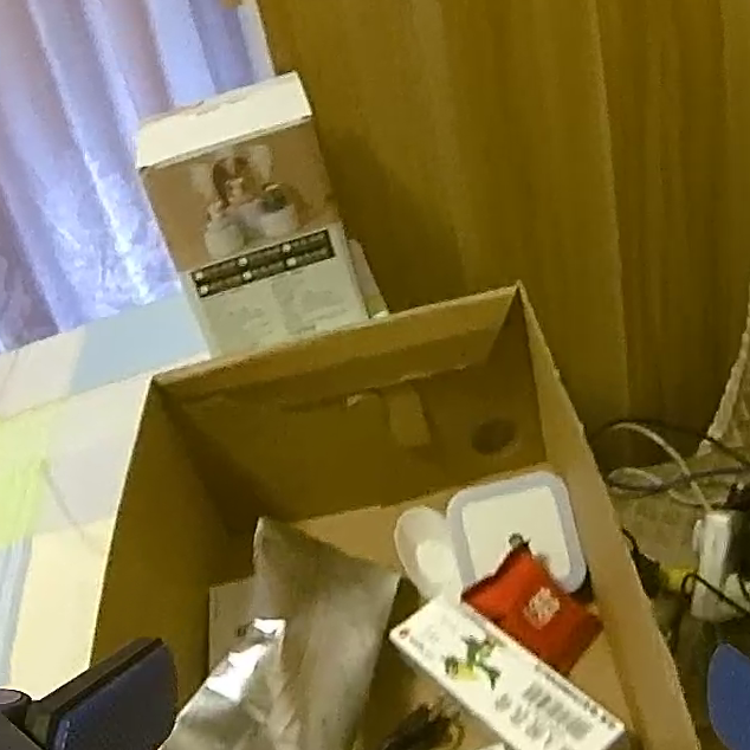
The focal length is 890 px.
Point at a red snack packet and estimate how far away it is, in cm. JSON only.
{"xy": [518, 599], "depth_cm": 42.6}
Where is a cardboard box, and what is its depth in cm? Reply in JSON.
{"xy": [236, 178], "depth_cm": 61.3}
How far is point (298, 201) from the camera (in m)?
0.637
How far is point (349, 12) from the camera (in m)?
0.706
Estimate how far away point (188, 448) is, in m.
0.507
